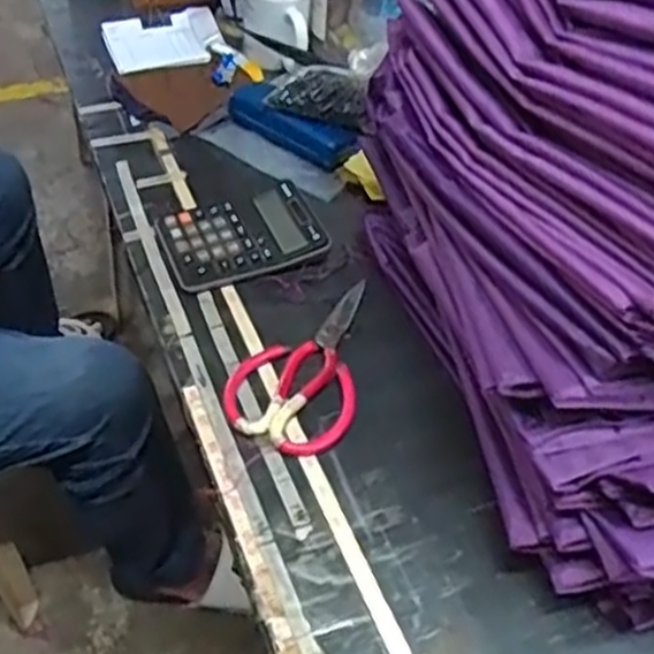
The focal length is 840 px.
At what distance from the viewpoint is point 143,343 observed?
1.698 metres

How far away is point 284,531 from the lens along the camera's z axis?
59.4 cm

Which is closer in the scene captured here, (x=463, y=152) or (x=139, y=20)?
(x=463, y=152)

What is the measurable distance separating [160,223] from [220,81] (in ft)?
0.827

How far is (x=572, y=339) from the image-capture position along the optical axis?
53.7 cm

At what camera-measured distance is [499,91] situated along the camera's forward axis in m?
0.598

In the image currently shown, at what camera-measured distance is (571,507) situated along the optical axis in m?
0.535

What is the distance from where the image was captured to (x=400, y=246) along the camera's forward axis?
72.7cm

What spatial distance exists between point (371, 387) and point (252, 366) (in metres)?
0.097

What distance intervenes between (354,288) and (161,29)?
1.605 ft

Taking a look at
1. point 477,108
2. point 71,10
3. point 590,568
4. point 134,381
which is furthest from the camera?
point 71,10

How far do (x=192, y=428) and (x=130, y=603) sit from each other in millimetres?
789

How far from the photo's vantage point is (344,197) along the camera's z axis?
85.3 cm

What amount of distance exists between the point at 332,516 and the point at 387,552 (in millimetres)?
43

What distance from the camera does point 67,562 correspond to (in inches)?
53.78

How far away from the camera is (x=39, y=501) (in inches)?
54.07

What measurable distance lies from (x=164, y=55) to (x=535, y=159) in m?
0.583

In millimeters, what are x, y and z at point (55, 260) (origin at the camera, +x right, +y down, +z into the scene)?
(-622, -150, 1863)

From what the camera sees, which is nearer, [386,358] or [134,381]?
[386,358]

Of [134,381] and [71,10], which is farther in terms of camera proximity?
[71,10]

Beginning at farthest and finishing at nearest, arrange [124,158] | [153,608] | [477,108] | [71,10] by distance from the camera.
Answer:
[153,608]
[71,10]
[124,158]
[477,108]

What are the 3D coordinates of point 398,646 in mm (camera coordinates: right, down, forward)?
(42, 194, 547)

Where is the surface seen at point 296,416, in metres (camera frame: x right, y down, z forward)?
(-0.024, 0.067, 0.654)
